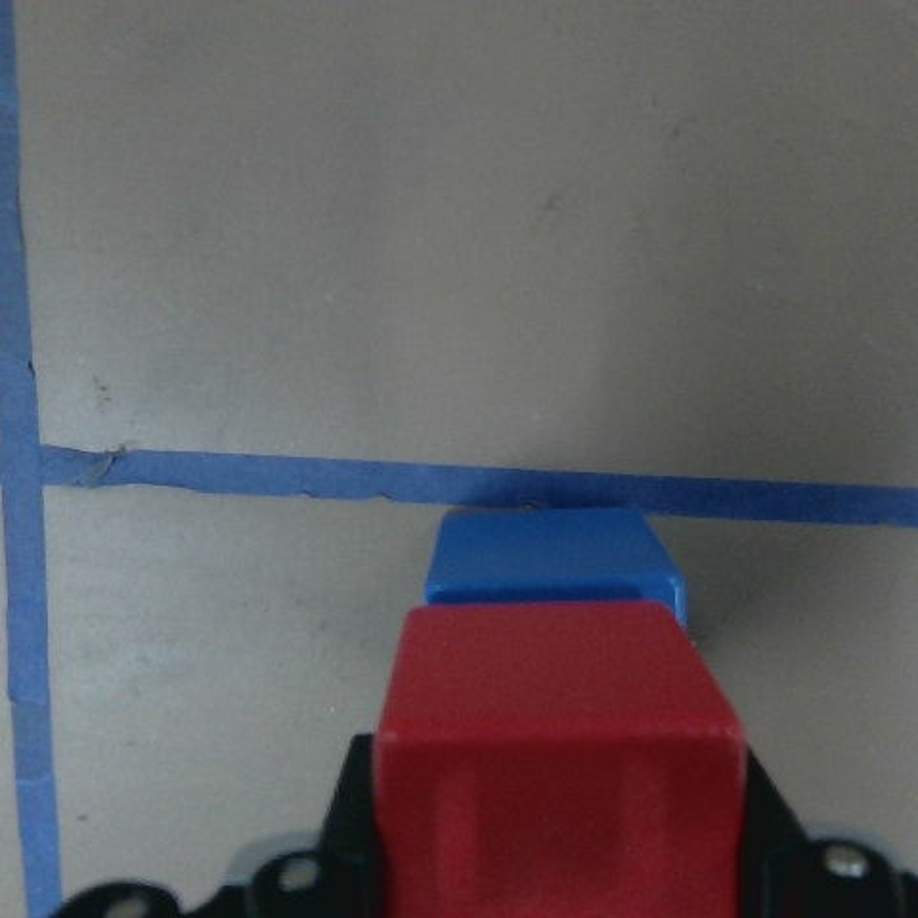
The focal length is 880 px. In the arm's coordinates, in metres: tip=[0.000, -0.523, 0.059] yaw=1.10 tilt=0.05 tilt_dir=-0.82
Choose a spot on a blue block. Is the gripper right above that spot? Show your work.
Blue block: pixel (519, 555)
Spot straight below the gripper: (545, 785)
Offset right in the image ≈ -0.005 m
Offset up in the image ≈ 0.036 m
Image right, in the arm's axes = (cos(yaw), sin(yaw)) = (cos(1.10), sin(1.10)) = (0.454, 0.891)
Image up, in the arm's axes = (-sin(yaw), cos(yaw)) = (-0.891, 0.454)
Move = offset right · image right + offset up · image up = -0.005 · (0.454, 0.891) + 0.036 · (-0.891, 0.454) = (-0.034, 0.012) m
New position = tip + move = (0.000, -0.523) + (-0.034, 0.012) = (-0.034, -0.511) m
Length of the move = √((-0.034)² + 0.012²) = 0.036 m
Lined up (within 0.02 m)? 0.036 ≥ 0.02, so no
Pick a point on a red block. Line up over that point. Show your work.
Red block: pixel (561, 754)
Spot straight below the gripper: (545, 785)
Offset right in the image ≈ -0.001 m
Offset up in the image ≈ 0.025 m
Image right, in the arm's axes = (cos(yaw), sin(yaw)) = (cos(1.10), sin(1.10)) = (0.454, 0.891)
Image up, in the arm's axes = (-sin(yaw), cos(yaw)) = (-0.891, 0.454)
Move = offset right · image right + offset up · image up = -0.001 · (0.454, 0.891) + 0.025 · (-0.891, 0.454) = (-0.023, 0.010) m
New position = tip + move = (0.000, -0.523) + (-0.023, 0.010) = (-0.023, -0.513) m
Length of the move = √((-0.023)² + 0.010²) = 0.025 m
Lined up to begin with (within 0.02 m)? 0.025 ≥ 0.02, so no
